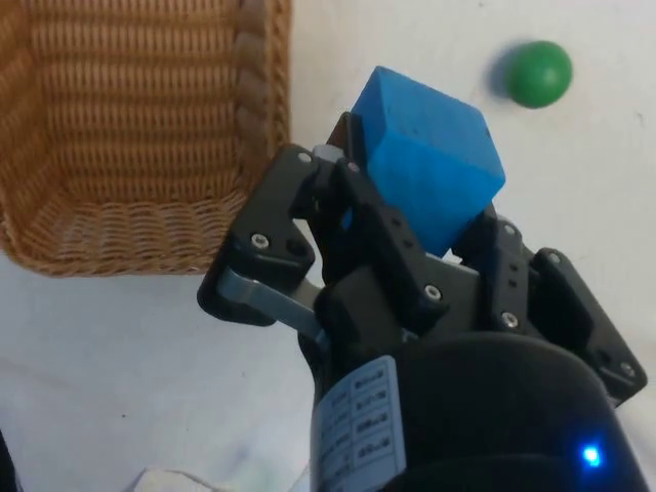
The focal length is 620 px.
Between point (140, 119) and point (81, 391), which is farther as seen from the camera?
point (81, 391)

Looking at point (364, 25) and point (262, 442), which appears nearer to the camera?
point (364, 25)

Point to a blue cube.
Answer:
(431, 154)

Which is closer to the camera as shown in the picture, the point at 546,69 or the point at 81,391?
the point at 546,69

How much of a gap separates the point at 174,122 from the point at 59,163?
8.8 centimetres

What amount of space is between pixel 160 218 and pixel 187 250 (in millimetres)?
34

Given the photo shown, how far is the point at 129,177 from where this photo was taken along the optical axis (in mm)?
448

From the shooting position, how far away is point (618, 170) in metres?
0.494

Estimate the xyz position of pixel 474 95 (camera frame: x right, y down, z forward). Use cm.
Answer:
(10.3, -11.5, 44.8)

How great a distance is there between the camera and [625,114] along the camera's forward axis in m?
0.466

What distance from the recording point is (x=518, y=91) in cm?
41.2

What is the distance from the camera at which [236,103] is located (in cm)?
42.0

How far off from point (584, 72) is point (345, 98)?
6.67 inches

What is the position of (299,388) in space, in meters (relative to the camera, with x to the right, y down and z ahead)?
(-0.030, 0.131, 0.618)

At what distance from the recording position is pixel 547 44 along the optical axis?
1.327 ft

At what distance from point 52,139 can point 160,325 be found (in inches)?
7.65

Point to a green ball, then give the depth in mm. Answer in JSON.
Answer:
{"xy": [537, 73], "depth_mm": 400}

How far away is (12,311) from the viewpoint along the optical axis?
53.4 centimetres

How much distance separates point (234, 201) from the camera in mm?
462

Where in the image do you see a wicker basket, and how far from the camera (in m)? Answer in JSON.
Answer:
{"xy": [133, 226], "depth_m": 0.454}
